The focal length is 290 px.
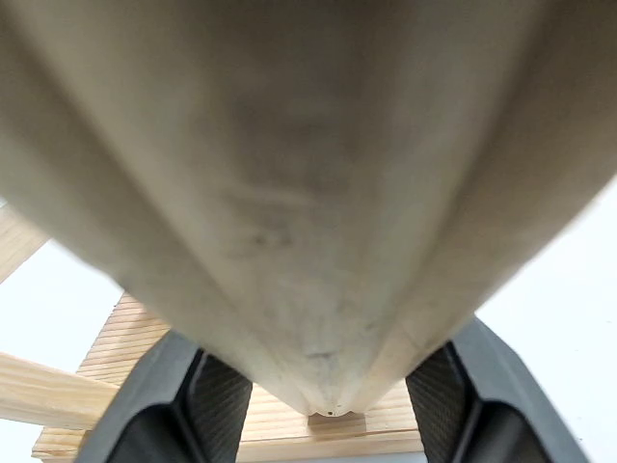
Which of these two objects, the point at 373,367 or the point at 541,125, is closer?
the point at 541,125

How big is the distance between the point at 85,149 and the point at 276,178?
26 millimetres

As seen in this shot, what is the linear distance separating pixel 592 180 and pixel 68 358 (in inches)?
12.48

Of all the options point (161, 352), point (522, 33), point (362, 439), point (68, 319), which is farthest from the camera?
point (68, 319)

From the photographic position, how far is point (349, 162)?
39 millimetres

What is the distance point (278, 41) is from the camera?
0.110ft

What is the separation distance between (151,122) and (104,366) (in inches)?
8.66

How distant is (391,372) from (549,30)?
0.223 feet

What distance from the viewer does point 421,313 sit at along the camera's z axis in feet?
0.188

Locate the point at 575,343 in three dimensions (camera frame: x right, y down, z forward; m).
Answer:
(0.154, 0.056, 0.176)

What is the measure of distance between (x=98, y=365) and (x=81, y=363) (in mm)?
27

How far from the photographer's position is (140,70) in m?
0.036

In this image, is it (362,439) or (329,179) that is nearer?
(329,179)

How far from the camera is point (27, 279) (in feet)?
1.065

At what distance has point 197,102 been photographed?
37mm

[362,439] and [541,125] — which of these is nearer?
[541,125]

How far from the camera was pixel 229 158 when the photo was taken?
0.038 m

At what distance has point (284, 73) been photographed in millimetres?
35

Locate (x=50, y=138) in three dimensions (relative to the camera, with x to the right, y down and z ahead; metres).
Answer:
(-0.035, -0.015, 0.039)

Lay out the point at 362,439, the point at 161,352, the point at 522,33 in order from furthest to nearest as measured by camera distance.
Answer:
1. the point at 362,439
2. the point at 161,352
3. the point at 522,33

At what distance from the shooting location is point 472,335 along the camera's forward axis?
0.063 metres

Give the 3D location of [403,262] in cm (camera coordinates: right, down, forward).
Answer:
(1.4, 0.2, 4.8)

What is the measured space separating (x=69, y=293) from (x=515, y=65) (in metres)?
0.383
